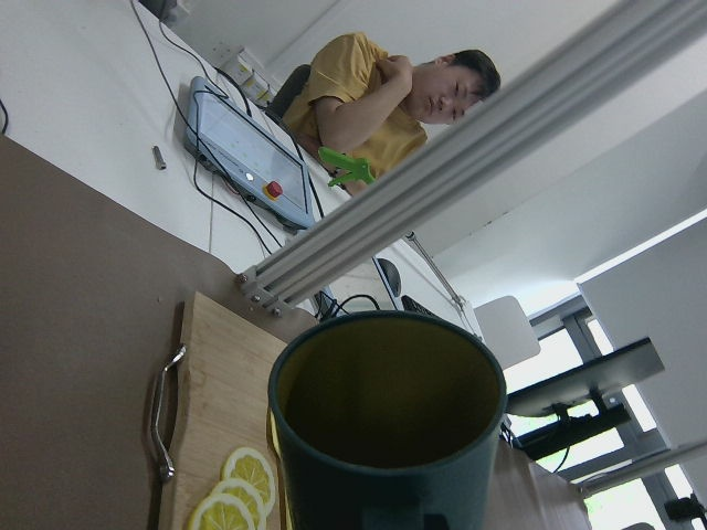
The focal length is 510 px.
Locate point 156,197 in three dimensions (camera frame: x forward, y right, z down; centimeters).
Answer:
(71.9, -27.7, -9.9)

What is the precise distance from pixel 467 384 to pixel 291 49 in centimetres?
244.9

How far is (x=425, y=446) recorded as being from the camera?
190 mm

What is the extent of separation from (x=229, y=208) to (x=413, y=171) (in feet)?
1.483

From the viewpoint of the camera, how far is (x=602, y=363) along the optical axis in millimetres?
945

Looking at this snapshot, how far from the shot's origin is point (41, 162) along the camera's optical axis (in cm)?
44.4

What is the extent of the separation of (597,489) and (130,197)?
1335 millimetres

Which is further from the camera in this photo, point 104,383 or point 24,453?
point 104,383

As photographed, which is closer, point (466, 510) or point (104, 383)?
point (466, 510)

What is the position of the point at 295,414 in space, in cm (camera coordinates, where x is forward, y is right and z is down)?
(18.2, -2.1, 5.2)

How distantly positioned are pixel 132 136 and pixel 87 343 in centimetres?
45.2

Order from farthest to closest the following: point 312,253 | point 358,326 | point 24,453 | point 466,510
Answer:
point 312,253, point 24,453, point 358,326, point 466,510

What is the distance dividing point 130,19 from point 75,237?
0.683 metres

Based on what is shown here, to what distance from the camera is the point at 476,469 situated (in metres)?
0.133

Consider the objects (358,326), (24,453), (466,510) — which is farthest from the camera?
(24,453)

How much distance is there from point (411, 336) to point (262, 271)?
41.1 cm

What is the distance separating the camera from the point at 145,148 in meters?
0.758

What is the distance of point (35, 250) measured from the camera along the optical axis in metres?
0.395

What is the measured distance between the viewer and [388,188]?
1.655 ft

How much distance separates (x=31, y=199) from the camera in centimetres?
41.5

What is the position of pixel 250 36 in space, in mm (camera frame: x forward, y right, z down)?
(2308, -467, -1040)

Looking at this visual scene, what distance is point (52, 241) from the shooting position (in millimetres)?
412
